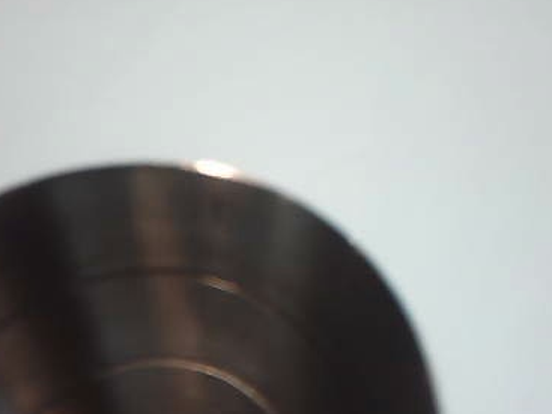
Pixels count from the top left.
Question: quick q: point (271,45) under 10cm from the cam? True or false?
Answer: false

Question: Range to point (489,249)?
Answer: 24.1cm

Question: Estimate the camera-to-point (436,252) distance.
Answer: 24.1cm

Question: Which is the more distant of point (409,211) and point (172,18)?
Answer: point (172,18)

